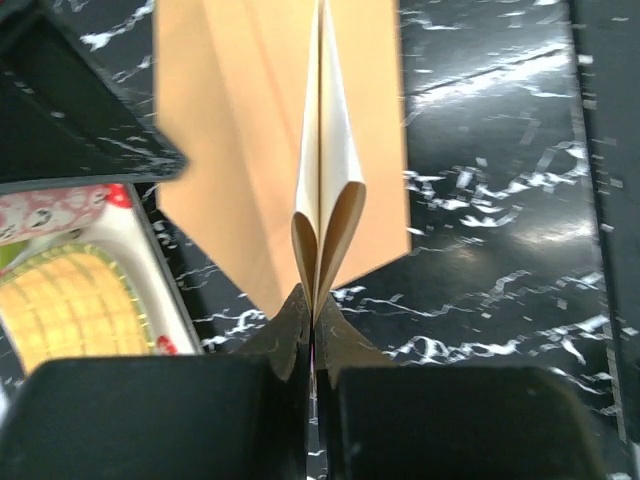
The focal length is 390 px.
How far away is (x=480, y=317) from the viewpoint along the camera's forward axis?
12.27 inches

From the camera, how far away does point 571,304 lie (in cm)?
29.0

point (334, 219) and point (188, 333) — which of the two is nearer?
point (334, 219)

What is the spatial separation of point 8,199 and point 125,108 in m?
0.207

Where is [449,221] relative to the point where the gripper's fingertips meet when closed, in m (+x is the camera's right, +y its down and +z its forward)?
(0.100, -0.036, 0.151)

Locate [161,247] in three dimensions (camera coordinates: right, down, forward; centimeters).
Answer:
(-15.8, 0.4, 38.4)

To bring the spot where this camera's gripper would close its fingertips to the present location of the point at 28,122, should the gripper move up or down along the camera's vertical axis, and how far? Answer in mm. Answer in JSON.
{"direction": "up", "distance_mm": 60}

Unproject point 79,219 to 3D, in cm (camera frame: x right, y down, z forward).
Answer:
(-22.7, -2.3, 36.3)

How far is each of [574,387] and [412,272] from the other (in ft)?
0.509

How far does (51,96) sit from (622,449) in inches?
16.95

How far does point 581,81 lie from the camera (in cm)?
25.3

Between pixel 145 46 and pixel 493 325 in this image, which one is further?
pixel 145 46

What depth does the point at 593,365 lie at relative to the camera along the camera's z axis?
29.6 centimetres

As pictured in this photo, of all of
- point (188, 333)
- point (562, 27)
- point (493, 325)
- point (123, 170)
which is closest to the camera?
point (123, 170)

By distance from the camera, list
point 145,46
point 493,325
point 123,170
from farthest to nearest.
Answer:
point 145,46 > point 493,325 > point 123,170

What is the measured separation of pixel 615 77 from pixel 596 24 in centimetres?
3.5

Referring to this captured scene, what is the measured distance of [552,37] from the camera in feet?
0.826

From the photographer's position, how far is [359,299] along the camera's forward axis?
0.338m

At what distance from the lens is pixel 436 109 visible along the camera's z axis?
0.283 meters

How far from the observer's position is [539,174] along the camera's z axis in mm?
274

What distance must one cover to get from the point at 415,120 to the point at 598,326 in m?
0.206

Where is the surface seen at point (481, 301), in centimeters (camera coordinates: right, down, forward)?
(12.7, 4.6, 30.8)

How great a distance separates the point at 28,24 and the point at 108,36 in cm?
27.1

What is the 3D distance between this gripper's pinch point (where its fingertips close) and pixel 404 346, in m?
0.213

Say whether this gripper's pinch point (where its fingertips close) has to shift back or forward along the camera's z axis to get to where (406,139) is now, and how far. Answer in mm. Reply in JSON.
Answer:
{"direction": "forward", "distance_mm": 145}

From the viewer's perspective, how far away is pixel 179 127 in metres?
0.181

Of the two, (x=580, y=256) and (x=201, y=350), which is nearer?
(x=580, y=256)
